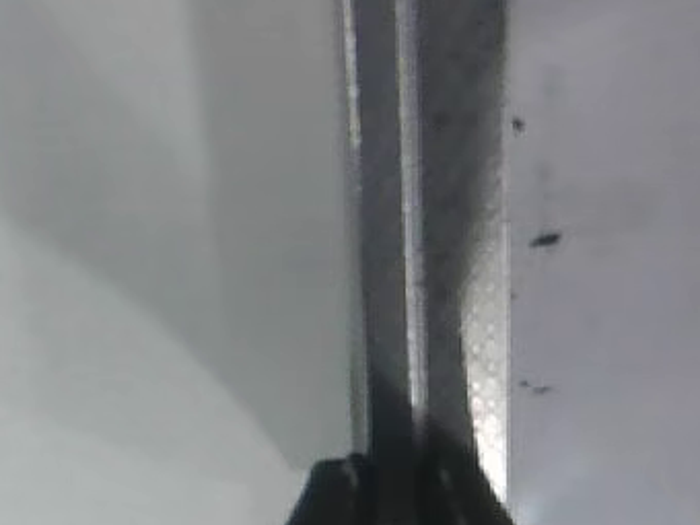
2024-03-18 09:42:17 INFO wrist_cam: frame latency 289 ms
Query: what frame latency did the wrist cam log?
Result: The log shows a frame latency of 289 ms.
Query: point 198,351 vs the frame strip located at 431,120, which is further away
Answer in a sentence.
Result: Checking point 198,351 against the frame strip located at 431,120, the farther from the camera turns out to be point 198,351.
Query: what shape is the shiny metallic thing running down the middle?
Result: It's long, narrow and mostly straight, like a strip.
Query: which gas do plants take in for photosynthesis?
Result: Carbon dioxide
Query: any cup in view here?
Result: No, there's no cup in view.
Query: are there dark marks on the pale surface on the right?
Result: Yes, a few dark specks.
